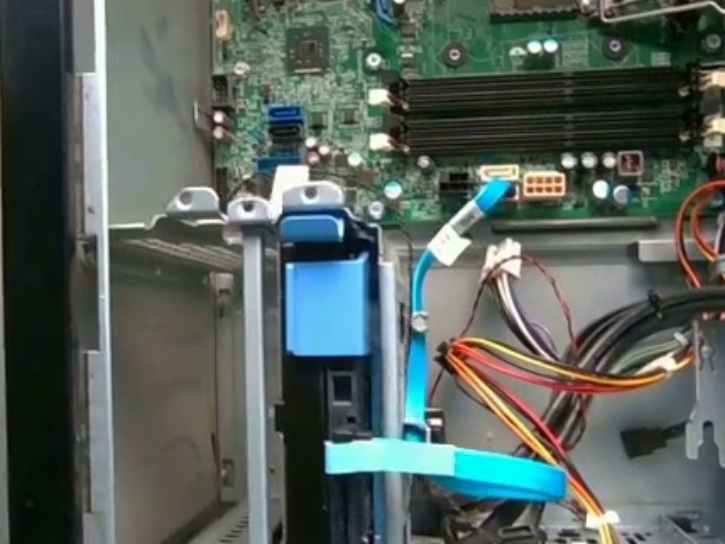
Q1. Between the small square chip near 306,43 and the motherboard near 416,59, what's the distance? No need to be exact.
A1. Somewhere around 2 inches.

